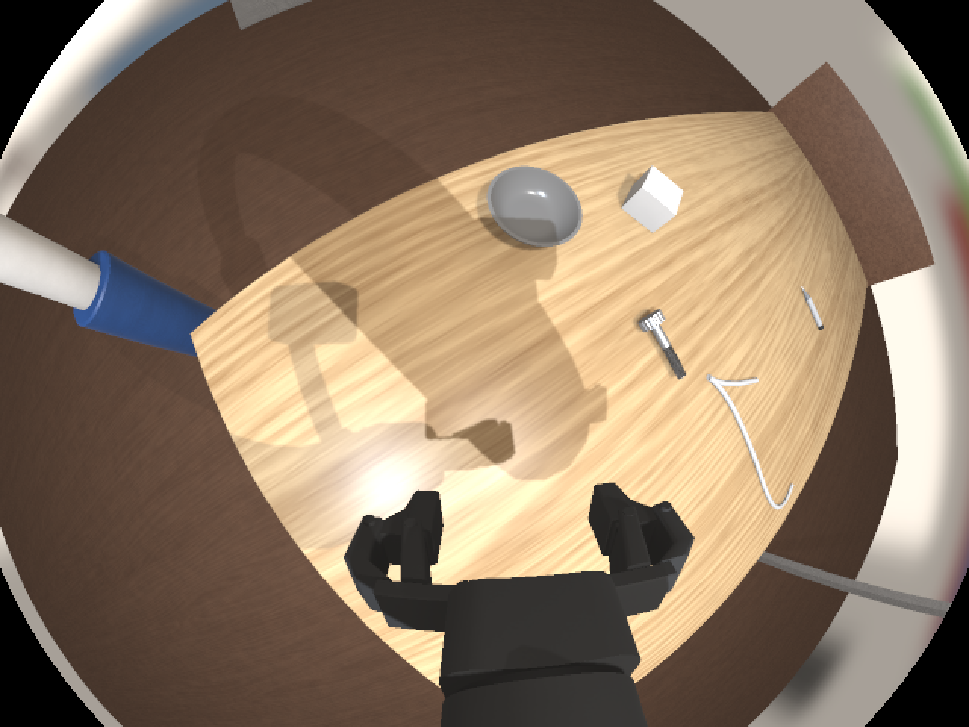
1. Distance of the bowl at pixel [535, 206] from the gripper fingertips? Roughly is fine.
About 0.24 meters.
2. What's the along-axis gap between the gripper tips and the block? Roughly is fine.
About 0.18 meters.
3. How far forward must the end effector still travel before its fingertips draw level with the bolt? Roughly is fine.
About 0.15 meters.
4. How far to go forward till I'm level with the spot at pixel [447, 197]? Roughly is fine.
About 0.18 meters.
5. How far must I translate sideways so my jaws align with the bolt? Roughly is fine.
0.13 meters right.
